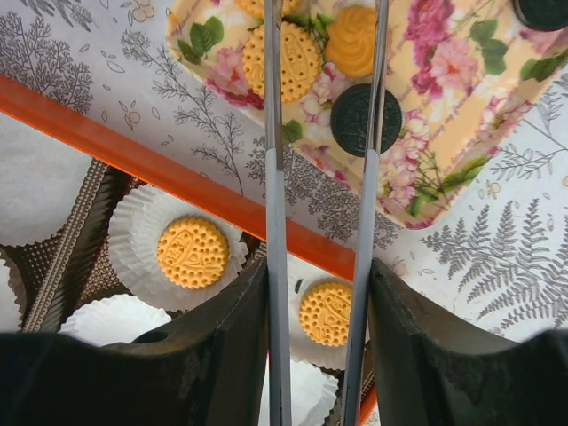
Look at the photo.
If I stand where the camera is, which way do I move my hand to go from the orange cookie @ 193,248 to the black cookie @ 350,111, left or right?
Answer:
right
A cursor meant for the orange cookie @ 193,248 was placed on the black cookie @ 350,111 by mistake. Which direction, as seen in this photo, corrects it: right or left?
Answer:
left
